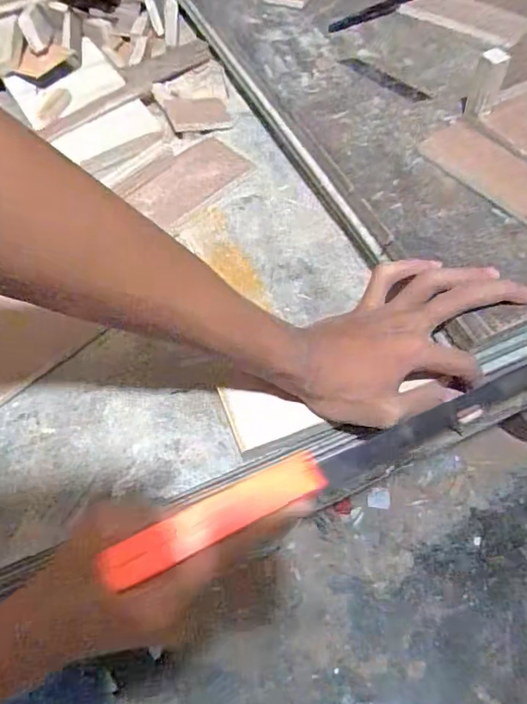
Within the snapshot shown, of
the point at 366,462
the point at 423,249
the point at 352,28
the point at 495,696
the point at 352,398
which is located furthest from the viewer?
the point at 495,696

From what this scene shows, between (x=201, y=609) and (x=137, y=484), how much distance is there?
78.4cm

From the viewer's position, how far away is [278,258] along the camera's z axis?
0.489 metres

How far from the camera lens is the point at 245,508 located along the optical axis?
26.5cm

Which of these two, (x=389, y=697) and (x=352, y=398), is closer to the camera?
(x=352, y=398)

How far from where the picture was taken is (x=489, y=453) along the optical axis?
1175 mm

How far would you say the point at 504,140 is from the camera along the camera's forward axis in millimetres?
471

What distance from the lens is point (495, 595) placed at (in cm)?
103.2

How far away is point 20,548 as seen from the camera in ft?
1.151

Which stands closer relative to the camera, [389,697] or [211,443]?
[211,443]

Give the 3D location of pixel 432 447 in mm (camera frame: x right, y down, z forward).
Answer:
(227, 129, 690)

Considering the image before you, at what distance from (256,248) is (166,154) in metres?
0.153

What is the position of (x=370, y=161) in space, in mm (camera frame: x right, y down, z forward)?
(93, -164, 474)

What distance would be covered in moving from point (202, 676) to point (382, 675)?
351 mm

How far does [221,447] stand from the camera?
38.7 cm

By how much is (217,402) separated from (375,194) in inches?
8.59

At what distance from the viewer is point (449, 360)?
359mm

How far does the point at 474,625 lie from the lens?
100.9 cm

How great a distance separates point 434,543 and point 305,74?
915 millimetres

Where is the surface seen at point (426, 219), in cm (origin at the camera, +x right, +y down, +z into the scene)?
(13.2, -10.4, 43.2)

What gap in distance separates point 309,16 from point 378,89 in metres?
0.145

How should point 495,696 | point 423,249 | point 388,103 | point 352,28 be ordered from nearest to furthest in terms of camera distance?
point 423,249 < point 388,103 < point 352,28 < point 495,696
